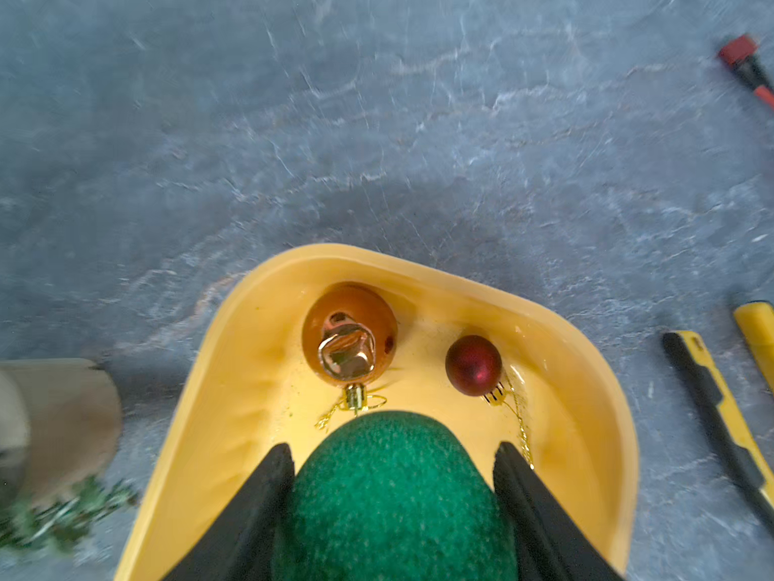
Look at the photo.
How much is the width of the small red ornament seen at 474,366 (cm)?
It's about 2.7 centimetres across.
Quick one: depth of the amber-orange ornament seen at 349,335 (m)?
It's 0.152 metres away.
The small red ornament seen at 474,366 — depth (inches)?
6.3 inches from the camera.
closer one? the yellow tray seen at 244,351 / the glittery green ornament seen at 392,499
The glittery green ornament is closest.
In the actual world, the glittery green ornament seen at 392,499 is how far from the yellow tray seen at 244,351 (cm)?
Around 11.1 centimetres.
